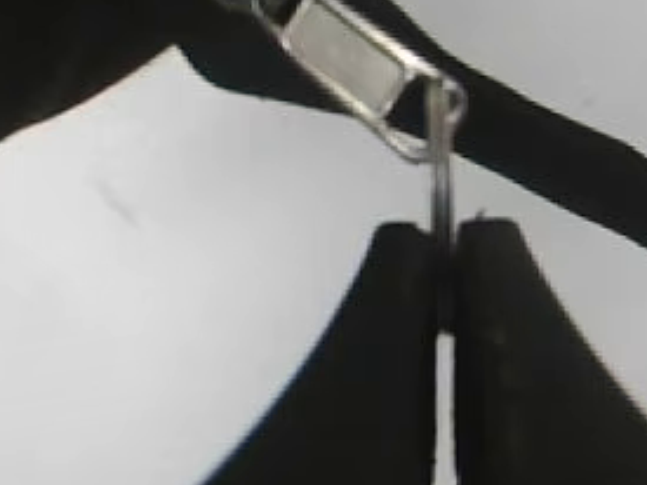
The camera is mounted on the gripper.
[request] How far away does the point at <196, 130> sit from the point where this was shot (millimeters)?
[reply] 352 millimeters
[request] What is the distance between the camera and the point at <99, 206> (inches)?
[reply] 14 inches
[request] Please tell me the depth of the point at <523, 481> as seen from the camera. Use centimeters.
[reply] 8 centimeters
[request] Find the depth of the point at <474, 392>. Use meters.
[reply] 0.09 meters
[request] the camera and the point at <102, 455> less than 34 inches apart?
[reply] yes
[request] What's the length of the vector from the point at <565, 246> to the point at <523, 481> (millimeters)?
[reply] 293 millimeters
